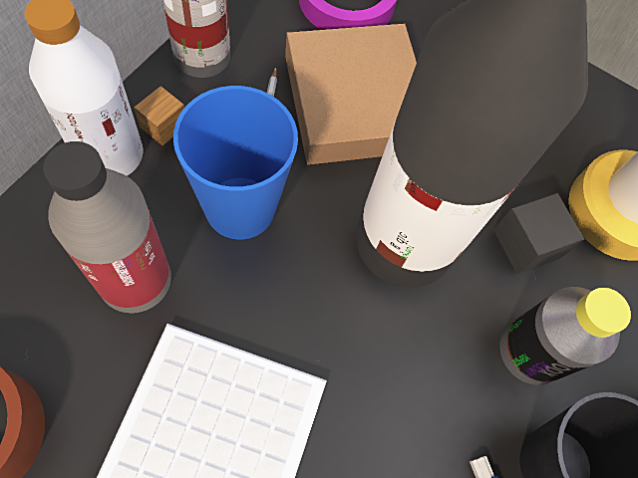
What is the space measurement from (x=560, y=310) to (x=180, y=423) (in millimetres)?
279

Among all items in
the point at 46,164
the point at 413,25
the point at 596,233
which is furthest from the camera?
the point at 413,25

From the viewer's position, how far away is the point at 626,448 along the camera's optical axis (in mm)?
426

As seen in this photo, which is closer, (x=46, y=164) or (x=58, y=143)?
(x=46, y=164)

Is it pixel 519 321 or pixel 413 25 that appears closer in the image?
pixel 519 321

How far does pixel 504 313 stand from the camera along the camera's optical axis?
1.675ft

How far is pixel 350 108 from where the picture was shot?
537mm

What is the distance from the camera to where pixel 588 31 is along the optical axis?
6.293 feet

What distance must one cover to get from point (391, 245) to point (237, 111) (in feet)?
0.505

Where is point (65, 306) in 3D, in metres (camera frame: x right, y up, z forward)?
(-0.200, -0.053, 0.478)

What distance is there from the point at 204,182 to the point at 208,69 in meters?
0.203

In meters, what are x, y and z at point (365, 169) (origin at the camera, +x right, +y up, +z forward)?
(0.042, 0.063, 0.553)

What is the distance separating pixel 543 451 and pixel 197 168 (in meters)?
0.324

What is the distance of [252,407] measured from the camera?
447 millimetres

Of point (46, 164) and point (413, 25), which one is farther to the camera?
point (413, 25)

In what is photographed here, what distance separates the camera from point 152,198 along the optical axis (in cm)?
52.2

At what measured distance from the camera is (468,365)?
0.490 m

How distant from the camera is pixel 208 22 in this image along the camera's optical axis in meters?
0.514

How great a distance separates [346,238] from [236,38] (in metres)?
0.236

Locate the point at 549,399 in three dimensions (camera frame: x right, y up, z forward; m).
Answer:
(0.184, -0.128, 0.485)

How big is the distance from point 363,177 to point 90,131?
9.17 inches

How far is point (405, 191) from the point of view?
38.7 centimetres

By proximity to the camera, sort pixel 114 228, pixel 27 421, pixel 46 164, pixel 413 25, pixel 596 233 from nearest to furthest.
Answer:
pixel 46 164, pixel 114 228, pixel 27 421, pixel 596 233, pixel 413 25
